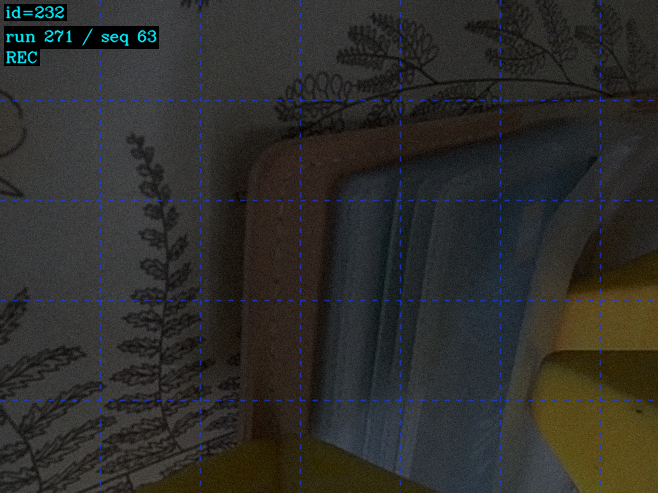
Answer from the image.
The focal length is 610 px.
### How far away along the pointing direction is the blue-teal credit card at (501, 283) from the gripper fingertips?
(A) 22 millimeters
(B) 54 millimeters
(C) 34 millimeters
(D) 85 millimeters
C

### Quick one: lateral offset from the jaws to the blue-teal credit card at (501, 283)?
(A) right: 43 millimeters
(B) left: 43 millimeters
A

